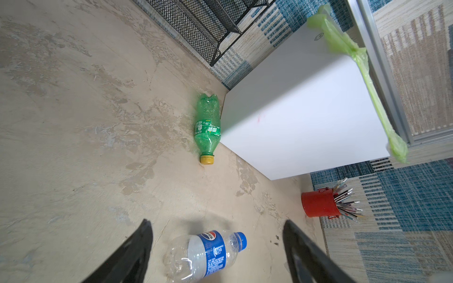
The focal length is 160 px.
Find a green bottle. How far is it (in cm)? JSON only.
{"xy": [206, 135], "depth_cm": 35.7}
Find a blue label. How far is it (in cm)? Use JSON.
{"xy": [211, 238], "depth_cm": 26.7}
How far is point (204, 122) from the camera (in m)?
0.36
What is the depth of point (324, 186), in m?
0.81
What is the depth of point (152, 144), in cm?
30.9
